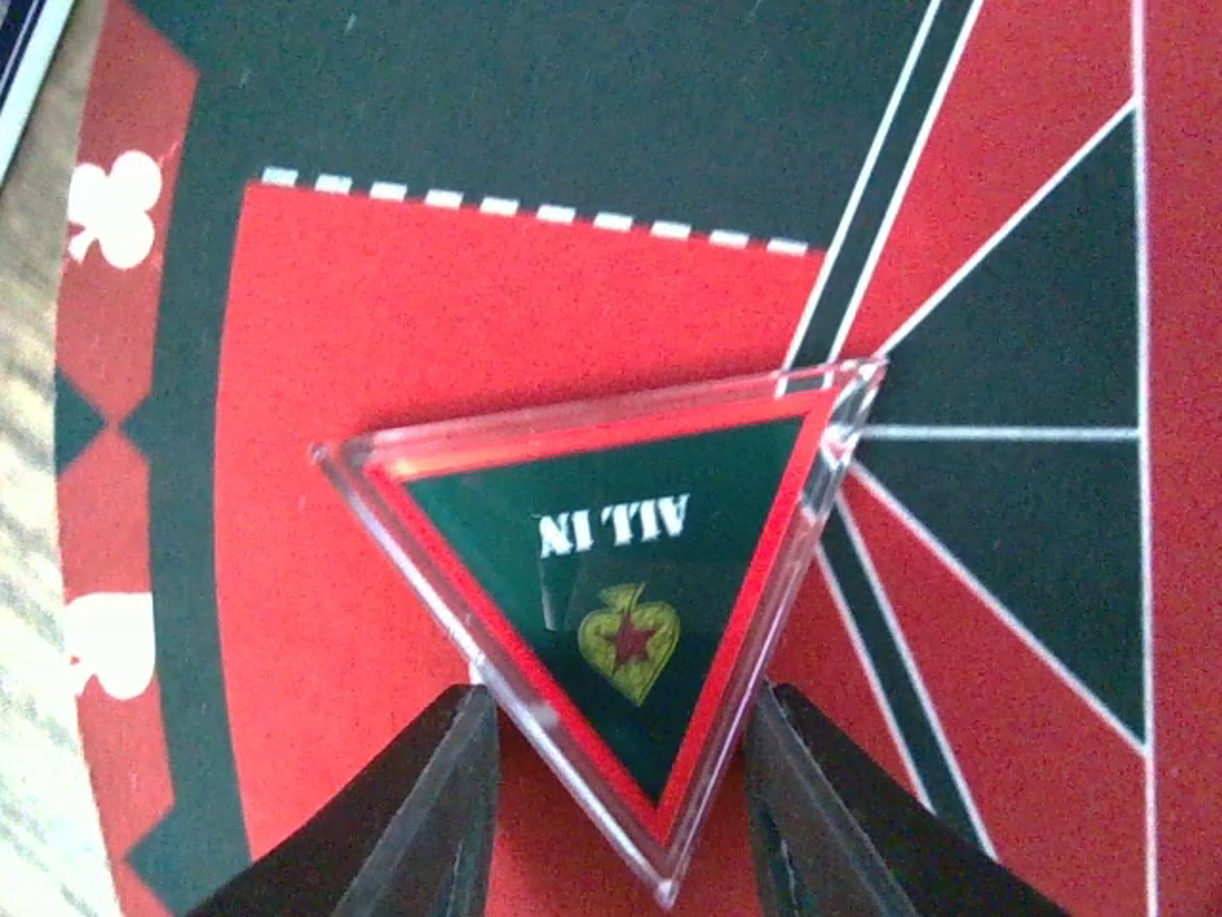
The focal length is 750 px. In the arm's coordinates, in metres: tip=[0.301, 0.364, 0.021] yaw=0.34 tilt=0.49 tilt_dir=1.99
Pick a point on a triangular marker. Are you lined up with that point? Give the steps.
Triangular marker: pixel (608, 553)
Spot straight below the gripper: (619, 727)
Gap right in the image ≈ -0.001 m
Gap up in the image ≈ 0.023 m
Image right, in the arm's axes = (cos(yaw), sin(yaw)) = (cos(0.34), sin(0.34)) = (0.943, 0.333)
Image up, in the arm's axes = (-sin(yaw), cos(yaw)) = (-0.333, 0.943)
Move = gap right × image right + gap up × image up = -0.001 × (0.943, 0.333) + 0.023 × (-0.333, 0.943) = (-0.009, 0.021) m
New position = tip + move = (0.301, 0.364) + (-0.009, 0.021) = (0.292, 0.385) m
Distance to move = √((-0.009)² + 0.021²) = 0.023 m
Lined up (within 0.02 m)? 0.023 ≥ 0.02, so no
